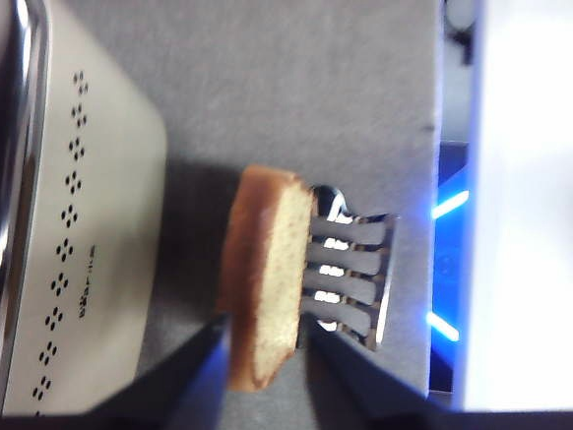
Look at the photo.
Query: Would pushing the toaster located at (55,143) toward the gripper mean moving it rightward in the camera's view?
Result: Yes.
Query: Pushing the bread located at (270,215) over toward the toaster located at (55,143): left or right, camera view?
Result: Left.
